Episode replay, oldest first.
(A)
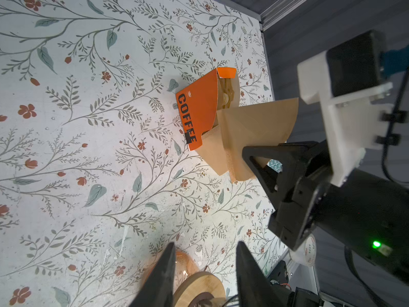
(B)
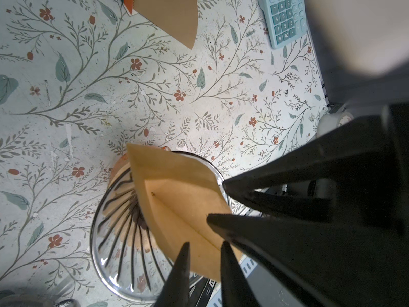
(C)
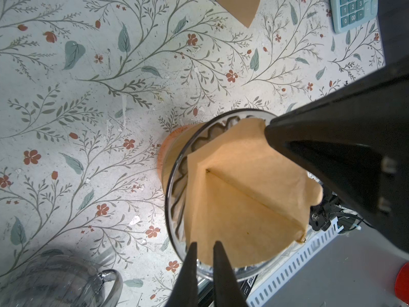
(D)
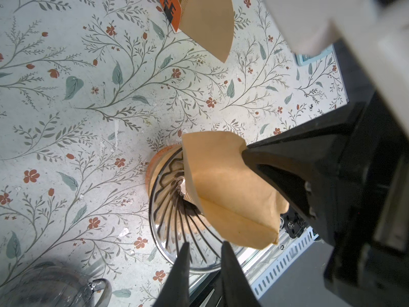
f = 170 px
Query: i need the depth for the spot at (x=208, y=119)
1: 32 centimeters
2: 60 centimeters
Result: 1
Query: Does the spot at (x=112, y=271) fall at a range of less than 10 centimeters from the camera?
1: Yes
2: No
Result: 2
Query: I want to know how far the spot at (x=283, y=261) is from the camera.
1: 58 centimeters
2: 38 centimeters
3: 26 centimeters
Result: 2
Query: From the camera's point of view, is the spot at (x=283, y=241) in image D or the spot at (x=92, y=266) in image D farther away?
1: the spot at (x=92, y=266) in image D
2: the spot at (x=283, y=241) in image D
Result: 2
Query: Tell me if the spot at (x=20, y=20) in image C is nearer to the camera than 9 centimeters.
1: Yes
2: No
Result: 2
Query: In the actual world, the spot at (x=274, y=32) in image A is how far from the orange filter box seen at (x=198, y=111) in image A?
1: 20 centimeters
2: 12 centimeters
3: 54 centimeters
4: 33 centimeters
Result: 3
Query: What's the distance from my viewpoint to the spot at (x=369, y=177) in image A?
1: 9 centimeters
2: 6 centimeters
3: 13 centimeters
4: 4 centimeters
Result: 3
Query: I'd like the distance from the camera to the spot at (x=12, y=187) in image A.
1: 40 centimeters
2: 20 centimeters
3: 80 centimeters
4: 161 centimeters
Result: 2
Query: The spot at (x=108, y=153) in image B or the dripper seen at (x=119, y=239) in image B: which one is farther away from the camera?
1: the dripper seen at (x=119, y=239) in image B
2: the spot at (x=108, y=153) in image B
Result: 2
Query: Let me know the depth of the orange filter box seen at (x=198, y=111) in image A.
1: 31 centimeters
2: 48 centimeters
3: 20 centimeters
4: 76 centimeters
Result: 1
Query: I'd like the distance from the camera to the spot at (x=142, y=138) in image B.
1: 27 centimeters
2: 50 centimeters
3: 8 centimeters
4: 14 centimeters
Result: 1
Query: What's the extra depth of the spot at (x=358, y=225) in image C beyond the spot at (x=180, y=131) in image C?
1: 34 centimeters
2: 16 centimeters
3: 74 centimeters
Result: 2
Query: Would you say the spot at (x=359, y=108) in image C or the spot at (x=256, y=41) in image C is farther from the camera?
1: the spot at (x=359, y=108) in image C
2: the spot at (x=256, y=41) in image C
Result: 2
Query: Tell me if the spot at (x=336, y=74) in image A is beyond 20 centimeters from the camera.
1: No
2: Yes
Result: 1
